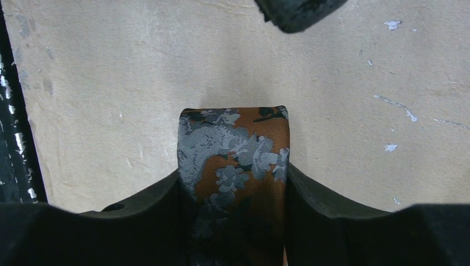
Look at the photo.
how far is the fabric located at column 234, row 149 away from the gripper tips
(Unit: cm) No need to be exact.
5cm
